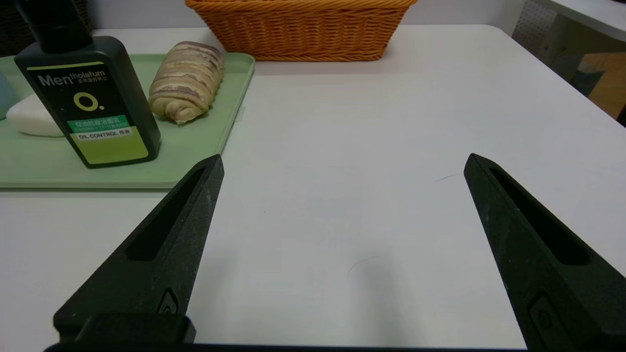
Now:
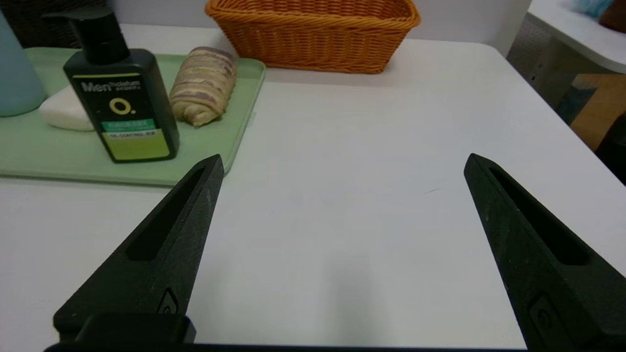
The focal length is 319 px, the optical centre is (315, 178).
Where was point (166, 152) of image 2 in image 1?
[145, 153]
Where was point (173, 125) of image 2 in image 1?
[152, 124]
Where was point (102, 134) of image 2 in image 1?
[70, 135]
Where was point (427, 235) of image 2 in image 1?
[443, 228]
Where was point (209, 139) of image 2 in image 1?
[194, 137]
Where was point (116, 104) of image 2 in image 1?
[81, 100]
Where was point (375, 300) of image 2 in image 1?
[388, 308]
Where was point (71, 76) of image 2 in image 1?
[25, 69]
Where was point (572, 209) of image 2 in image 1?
[609, 189]
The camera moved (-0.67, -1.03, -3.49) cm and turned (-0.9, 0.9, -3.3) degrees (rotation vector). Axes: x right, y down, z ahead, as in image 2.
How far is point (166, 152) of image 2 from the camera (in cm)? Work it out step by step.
In image 1: (145, 153)
Lens distortion: small
With the camera's turn undone = (145, 153) rotated by (0.9, -0.9, 3.3) degrees = (140, 138)
Disparity in x = 140 − 166 = -26 px
Pixels from centre = 140 − 315 = -175 px
Depth = (focal length × move right − pixels from centre × move ahead) / disparity = (319 × (-0.67) − (-175) × (-3.49)) / (-26) = (-213.73 − 610.75) / (-26) = -824.48 / (-26) = 31.7 cm
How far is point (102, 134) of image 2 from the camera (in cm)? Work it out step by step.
In image 1: (70, 135)
Lens distortion: small
With the camera's turn undone = (70, 135) rotated by (0.9, -0.9, 3.3) degrees = (64, 115)
Disparity in x = 64 − 102 = -38 px
Pixels from centre = 64 − 315 = -251 px
Depth = (focal length × move right − pixels from centre × move ahead) / disparity = (319 × (-0.67) − (-251) × (-3.49)) / (-38) = (-213.73 − 875.99) / (-38) = -1089.72 / (-38) = 28.7 cm
